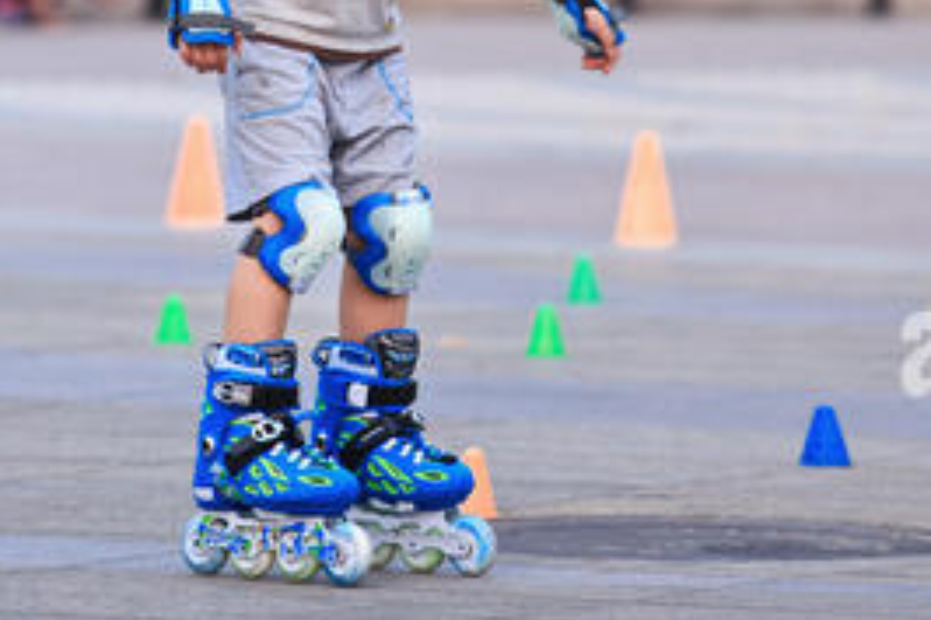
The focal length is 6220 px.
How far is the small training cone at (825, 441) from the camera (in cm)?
1204.3
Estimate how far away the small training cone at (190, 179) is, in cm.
1903.9
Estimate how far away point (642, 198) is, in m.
18.464
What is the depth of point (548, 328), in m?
14.642
